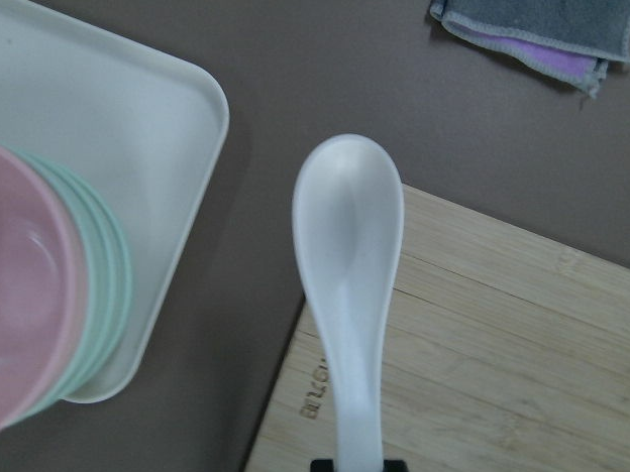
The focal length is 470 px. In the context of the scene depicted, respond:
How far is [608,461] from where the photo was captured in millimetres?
283

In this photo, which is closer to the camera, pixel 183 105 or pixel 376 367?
pixel 376 367

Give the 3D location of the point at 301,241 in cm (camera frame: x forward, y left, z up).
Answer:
(15.4, 0.4, -0.2)

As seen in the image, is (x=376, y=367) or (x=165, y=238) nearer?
(x=376, y=367)

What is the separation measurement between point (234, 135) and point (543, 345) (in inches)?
9.24

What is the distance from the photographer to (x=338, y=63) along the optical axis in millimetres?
308

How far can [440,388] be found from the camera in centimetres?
28.3

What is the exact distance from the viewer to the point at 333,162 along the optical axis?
6.35 inches

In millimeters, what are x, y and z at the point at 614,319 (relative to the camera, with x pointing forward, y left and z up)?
(287, -185, -52)

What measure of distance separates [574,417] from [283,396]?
17.8 centimetres

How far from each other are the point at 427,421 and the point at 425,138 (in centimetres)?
17.8

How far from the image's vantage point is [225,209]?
30.2 cm

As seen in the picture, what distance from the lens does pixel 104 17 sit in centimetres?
30.6

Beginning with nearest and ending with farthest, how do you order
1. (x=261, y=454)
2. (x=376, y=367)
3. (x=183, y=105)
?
(x=376, y=367) → (x=261, y=454) → (x=183, y=105)

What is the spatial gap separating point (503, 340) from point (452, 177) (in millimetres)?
107

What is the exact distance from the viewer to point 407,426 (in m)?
0.282

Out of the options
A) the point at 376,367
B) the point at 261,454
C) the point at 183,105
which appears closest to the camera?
the point at 376,367

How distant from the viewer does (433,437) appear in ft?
0.924

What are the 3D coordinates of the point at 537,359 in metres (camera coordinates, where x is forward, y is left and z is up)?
(0.285, -0.136, -0.076)

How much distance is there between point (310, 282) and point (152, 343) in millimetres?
185

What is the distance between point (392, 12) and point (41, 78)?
23.3cm

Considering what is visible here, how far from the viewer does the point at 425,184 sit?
1.000ft
